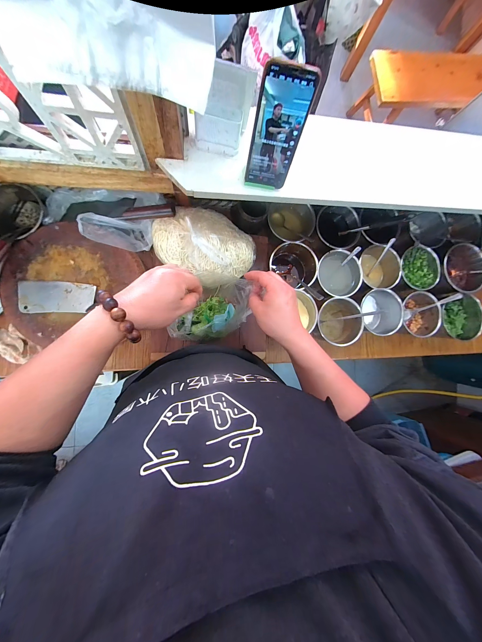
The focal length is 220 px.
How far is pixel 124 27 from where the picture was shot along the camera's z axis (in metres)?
0.215

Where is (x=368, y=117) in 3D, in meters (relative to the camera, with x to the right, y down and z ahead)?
(0.793, -1.268, 1.407)

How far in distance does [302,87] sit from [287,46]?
89.5 cm

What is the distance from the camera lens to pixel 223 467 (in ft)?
0.601

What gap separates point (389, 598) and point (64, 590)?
0.184 metres

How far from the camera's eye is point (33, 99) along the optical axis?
33.0 centimetres

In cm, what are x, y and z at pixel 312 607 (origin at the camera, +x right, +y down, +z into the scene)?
(4.0, 15.8, 12.2)

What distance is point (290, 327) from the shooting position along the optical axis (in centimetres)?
37.8

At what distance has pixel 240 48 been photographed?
102.2 centimetres

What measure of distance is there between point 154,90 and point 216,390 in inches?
13.54

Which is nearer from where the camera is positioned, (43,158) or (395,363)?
(43,158)

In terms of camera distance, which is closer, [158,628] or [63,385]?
[158,628]

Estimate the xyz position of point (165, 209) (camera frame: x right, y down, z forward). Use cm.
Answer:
(-17.5, -25.8, 52.5)

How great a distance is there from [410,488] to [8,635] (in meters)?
0.273

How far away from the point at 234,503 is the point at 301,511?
47mm

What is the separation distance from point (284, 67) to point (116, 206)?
474mm

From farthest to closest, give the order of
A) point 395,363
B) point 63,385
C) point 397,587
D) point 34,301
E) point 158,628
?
1. point 395,363
2. point 34,301
3. point 63,385
4. point 397,587
5. point 158,628

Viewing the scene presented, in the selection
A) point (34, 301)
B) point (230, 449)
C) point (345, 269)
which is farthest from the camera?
point (345, 269)

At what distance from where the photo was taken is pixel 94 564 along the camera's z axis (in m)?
0.131

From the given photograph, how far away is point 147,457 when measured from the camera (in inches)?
7.24

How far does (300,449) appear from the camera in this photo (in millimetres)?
197

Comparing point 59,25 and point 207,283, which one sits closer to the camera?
point 59,25

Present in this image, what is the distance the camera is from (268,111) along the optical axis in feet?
1.083
